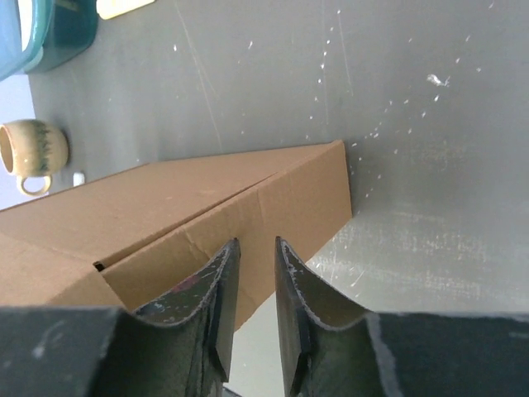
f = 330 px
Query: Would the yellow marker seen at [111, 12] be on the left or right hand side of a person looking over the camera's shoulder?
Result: left
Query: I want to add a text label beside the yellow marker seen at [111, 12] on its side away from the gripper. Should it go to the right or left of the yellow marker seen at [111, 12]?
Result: left
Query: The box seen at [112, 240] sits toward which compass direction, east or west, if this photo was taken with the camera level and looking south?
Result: east
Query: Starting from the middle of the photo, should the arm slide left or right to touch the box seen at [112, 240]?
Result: left
